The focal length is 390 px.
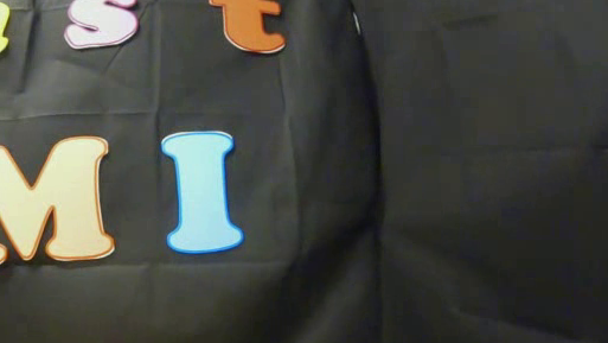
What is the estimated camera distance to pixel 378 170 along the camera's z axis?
981 mm

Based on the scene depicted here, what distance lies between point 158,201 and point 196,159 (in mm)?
132

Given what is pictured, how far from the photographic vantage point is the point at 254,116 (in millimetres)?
904

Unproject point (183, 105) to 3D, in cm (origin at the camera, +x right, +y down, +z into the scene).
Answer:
(-25.8, -17.9, 86.0)

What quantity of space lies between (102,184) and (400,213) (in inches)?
26.43

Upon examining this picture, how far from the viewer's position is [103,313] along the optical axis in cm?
68.2

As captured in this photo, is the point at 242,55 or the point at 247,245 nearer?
the point at 247,245

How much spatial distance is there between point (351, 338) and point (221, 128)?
63.1 cm

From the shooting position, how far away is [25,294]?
24.93 inches

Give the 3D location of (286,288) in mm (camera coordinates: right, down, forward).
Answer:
(-33, 288, 828)

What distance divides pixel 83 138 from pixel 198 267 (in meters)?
0.415

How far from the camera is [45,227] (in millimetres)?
693

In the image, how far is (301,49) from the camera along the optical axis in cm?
99.9

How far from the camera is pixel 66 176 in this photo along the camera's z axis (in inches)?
28.89

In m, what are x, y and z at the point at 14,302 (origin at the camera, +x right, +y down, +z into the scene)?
(-0.609, 0.289, 0.620)

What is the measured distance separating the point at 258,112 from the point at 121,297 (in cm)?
56.5

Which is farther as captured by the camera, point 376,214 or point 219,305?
point 376,214

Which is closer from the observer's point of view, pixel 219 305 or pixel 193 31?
pixel 219 305

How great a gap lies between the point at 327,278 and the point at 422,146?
40.9cm

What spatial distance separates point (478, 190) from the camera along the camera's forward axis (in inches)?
29.35

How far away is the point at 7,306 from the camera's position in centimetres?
61.1
